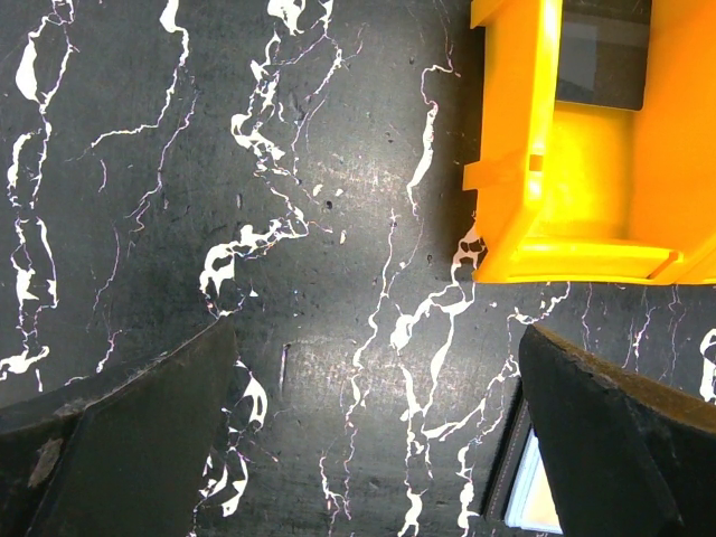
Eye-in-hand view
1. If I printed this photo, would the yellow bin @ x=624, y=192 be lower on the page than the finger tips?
No.
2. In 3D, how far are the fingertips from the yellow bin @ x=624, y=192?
About 21.7 cm.
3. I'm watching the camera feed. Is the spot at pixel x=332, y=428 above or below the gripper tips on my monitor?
Below.
